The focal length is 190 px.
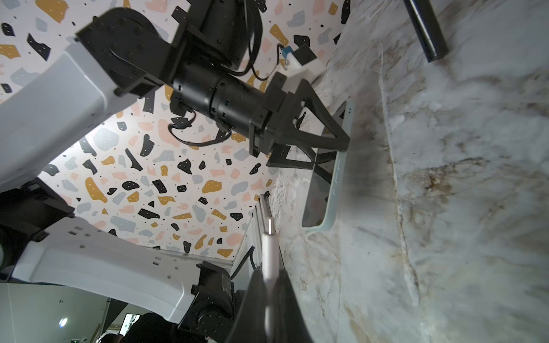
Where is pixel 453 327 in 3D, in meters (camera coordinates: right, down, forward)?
(0.121, 0.097, 0.127)

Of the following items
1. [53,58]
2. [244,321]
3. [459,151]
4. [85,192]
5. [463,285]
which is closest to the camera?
[244,321]

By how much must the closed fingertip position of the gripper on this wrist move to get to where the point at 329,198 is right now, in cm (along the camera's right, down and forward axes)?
(5.4, -2.6, 8.3)

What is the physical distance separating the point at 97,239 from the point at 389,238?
0.352m

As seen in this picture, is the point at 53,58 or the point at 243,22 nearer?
the point at 243,22

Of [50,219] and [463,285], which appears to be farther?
[50,219]

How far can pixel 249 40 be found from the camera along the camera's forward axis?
0.728 feet

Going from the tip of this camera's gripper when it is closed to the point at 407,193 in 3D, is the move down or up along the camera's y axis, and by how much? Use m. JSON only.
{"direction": "up", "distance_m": 0.031}

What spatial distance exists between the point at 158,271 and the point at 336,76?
0.423m

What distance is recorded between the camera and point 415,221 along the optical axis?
0.166 metres

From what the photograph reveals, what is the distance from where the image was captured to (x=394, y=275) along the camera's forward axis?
0.556 ft

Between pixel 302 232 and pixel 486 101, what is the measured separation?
257 mm

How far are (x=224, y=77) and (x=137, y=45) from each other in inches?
3.31

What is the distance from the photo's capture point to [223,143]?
0.535 m

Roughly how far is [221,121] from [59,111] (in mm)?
156

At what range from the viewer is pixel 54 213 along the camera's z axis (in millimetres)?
247

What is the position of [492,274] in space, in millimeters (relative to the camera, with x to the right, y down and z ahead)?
(136, 60, 117)

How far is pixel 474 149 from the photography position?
14.2cm

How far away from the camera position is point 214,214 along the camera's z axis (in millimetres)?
619

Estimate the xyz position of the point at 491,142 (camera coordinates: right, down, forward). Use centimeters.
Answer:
(15.5, -1.8, 13.4)

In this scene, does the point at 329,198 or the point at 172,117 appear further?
the point at 172,117

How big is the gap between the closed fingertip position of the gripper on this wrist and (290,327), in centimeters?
3.5

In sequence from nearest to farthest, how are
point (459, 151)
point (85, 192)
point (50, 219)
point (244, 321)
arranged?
point (244, 321) → point (459, 151) → point (50, 219) → point (85, 192)

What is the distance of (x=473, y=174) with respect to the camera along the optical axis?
13.8cm

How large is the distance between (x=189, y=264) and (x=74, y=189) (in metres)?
0.465

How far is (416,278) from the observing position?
153 millimetres

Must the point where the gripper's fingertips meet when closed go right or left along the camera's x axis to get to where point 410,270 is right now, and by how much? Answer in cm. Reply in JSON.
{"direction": "right", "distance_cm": 11.5}
